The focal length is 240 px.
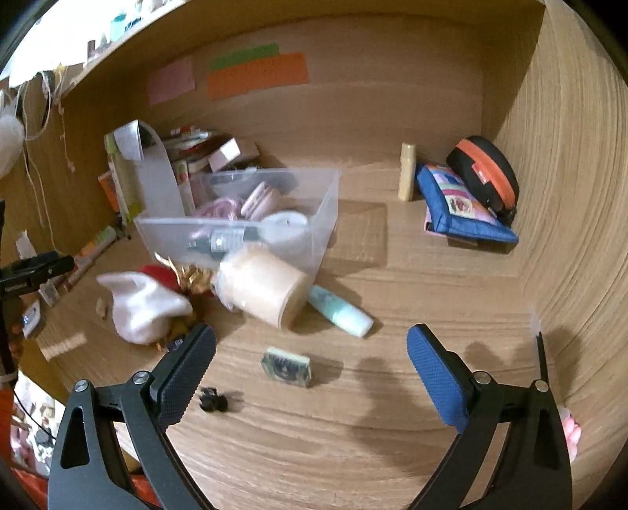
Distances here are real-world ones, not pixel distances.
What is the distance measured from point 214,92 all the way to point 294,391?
0.519 m

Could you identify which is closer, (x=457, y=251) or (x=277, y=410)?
(x=277, y=410)

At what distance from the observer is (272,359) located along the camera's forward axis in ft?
0.549

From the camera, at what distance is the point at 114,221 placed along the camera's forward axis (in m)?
0.441

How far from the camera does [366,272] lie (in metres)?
0.264

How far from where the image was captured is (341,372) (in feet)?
0.576

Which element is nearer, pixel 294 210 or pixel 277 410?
pixel 277 410

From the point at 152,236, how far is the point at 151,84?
42.4 cm

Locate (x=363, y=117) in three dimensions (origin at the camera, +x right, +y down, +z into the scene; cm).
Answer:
(9.2, -25.2, 36.4)

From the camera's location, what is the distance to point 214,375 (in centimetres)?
17.8

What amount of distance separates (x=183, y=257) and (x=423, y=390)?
1.024 ft

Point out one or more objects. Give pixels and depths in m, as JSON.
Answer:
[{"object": "worktop", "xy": [353, 432], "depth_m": 0.136}]

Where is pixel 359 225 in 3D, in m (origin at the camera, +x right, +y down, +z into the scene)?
(0.070, -0.052, 0.342)

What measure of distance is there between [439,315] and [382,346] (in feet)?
0.221

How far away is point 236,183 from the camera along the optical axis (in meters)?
0.378

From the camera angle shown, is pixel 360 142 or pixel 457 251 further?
pixel 360 142

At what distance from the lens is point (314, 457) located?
0.123m

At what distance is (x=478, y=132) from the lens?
312 millimetres
